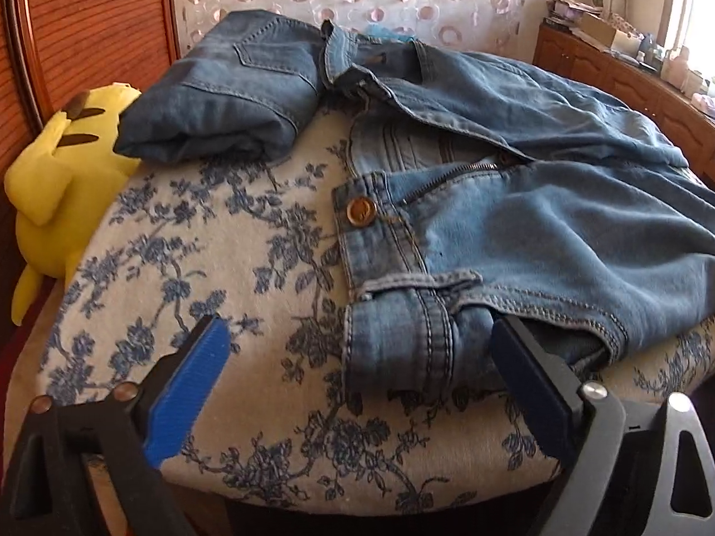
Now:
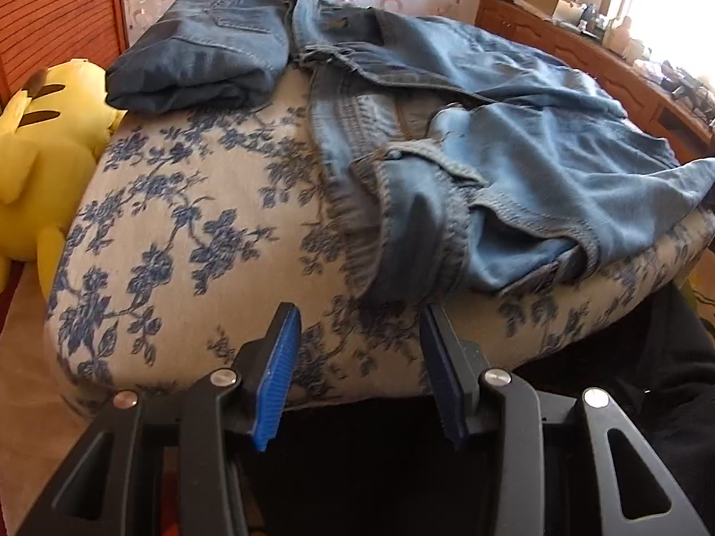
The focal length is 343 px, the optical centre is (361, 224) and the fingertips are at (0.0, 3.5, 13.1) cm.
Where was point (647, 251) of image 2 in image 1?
[698, 345]
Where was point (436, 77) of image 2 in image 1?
[476, 126]
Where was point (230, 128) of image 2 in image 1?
[240, 187]
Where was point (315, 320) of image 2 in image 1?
[285, 435]
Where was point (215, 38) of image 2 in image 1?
[231, 83]
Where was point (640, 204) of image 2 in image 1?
[687, 283]
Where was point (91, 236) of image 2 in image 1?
[86, 296]
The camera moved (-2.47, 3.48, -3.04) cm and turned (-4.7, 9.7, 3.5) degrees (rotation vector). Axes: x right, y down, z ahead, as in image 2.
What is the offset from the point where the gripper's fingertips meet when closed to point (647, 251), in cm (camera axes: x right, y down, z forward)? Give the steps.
Same point in image 1: (698, 345)
Lens distortion: too large to triangulate
Depth by eye ≈ 19.9 cm
Right of the camera ≈ 22.6 cm
Down from the camera ≈ 2.1 cm
Offset = (right, down, depth) - fingertips = (22.6, 2.1, 19.9) - (0.0, 3.5, 13.1) = (22.6, -1.4, 6.8) cm
If I closed now, would that point be between the fingertips? no
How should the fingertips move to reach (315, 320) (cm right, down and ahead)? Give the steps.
Same point in image 1: (285, 435)
Lens distortion: too large to triangulate
Depth by eye ≈ 14.6 cm
Right of the camera = (x - centre x) × depth / focal length = (315 - 361) × 14.6 / 343 = -2.0 cm
Down from the camera = (y - centre y) × depth / focal length = (320 - 224) × 14.6 / 343 = 4.1 cm
Offset = (right, down, depth) - fingertips = (-2.0, 4.1, 14.6) - (0.0, 3.5, 13.1) = (-2.0, 0.6, 1.5) cm
If I closed now, would that point be between the fingertips? maybe
